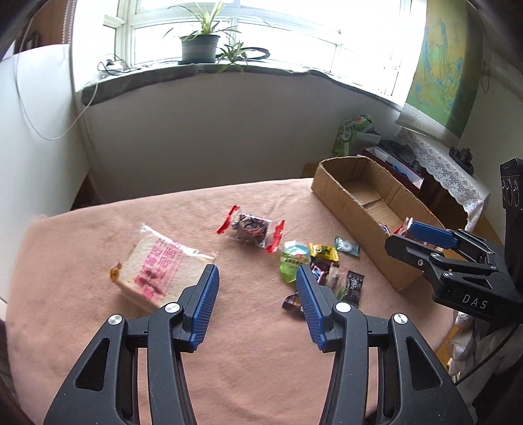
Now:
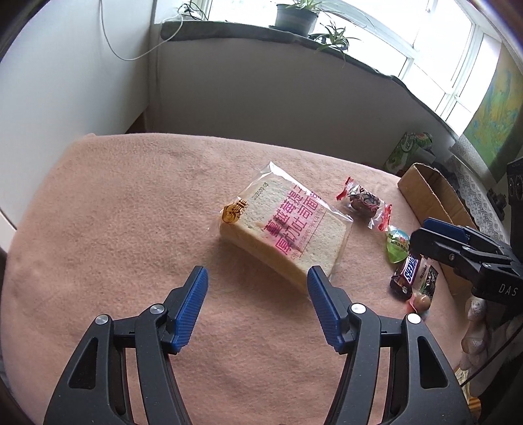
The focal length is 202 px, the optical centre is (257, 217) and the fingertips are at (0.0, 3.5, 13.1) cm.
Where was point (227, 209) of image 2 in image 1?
[111, 272]
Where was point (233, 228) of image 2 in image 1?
[118, 284]
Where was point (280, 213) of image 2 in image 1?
[145, 268]
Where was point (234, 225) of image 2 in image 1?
[118, 282]
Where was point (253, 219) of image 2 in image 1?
[131, 275]
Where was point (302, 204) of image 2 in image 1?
[162, 255]
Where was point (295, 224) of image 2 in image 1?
[157, 274]
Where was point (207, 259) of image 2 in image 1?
[114, 307]
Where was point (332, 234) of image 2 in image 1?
[195, 275]
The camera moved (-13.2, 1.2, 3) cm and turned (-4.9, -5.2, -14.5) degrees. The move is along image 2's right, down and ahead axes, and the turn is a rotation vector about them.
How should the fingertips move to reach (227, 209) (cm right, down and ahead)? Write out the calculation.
In image 1: (111, 272)
Lens distortion: too large to triangulate
Estimated depth ~ 16.8 cm
Right of the camera = (x - centre x) * depth / focal length = (227 - 257) * 16.8 / 202 = -2.5 cm
Down from the camera = (y - centre y) * depth / focal length = (209 - 217) * 16.8 / 202 = -0.7 cm
From the fingertips = (right, down, depth) - fingertips = (-2.5, -0.7, 16.8) - (0.0, 3.5, 13.1) = (-2.5, -4.2, 3.7) cm
Between the fingers? no
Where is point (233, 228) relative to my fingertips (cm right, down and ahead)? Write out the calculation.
In image 1: (118, 284)
Lens distortion: too large to triangulate
Estimated depth ~ 16.7 cm
Right of the camera = (x - centre x) * depth / focal length = (233 - 257) * 16.7 / 202 = -2.0 cm
Down from the camera = (y - centre y) * depth / focal length = (228 - 217) * 16.7 / 202 = 0.9 cm
From the fingertips = (right, down, depth) - fingertips = (-2.0, 0.9, 16.7) - (0.0, 3.5, 13.1) = (-2.0, -2.6, 3.6) cm
Between the fingers? no
